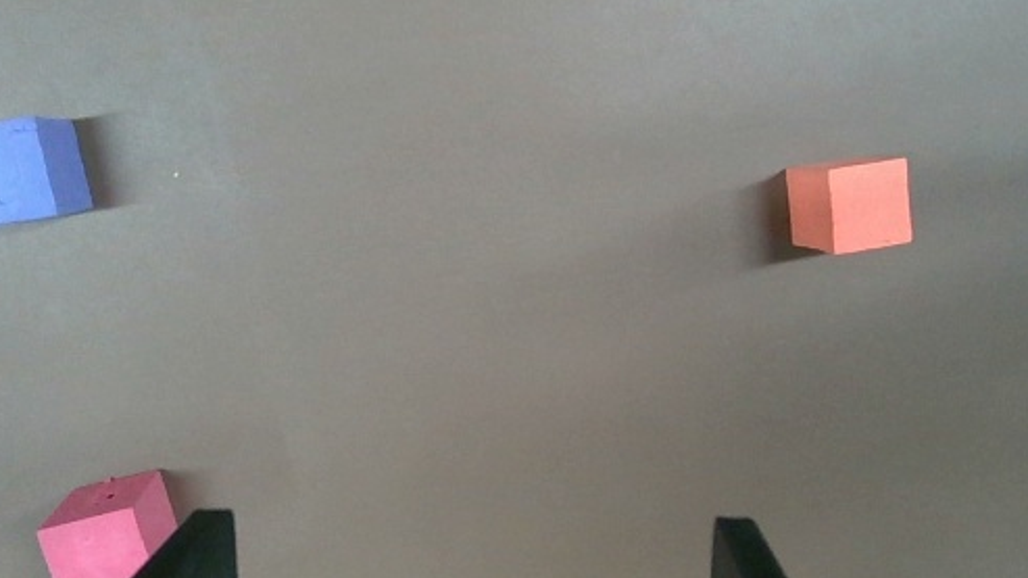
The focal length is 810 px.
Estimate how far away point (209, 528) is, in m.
0.141
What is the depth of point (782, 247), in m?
0.614
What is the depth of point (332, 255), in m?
0.562
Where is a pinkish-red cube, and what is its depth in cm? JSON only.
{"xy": [109, 524], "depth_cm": 50.8}
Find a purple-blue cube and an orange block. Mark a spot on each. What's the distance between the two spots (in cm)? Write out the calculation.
Purple-blue cube: at (7, 170), depth ≈ 46.8 cm
Orange block: at (845, 205), depth ≈ 55.0 cm
Gap in the image plane ≈ 52.1 cm
Depth gap = 55.0 − 46.8 = 8.2 cm
Distance = √(gap in the image plane² + depth gap²) = √(52.1² + 8.2²) = 52.7 cm
